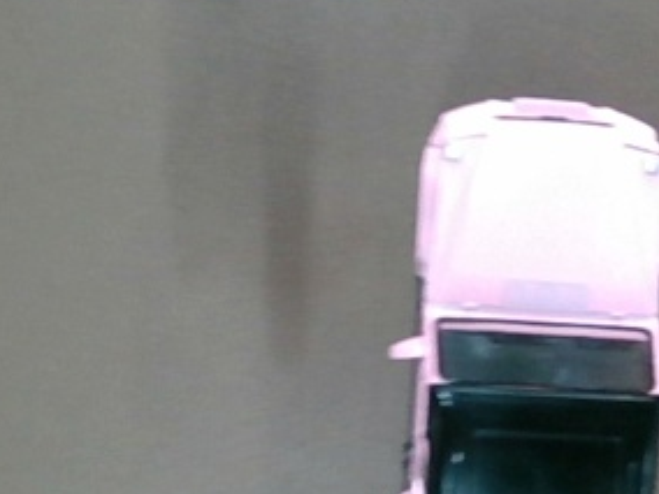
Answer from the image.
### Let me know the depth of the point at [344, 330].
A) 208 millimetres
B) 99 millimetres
A

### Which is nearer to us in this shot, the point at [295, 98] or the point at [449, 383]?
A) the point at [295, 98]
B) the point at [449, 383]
B

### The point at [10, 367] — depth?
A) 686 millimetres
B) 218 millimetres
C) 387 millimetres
B

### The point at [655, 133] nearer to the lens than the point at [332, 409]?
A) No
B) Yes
B

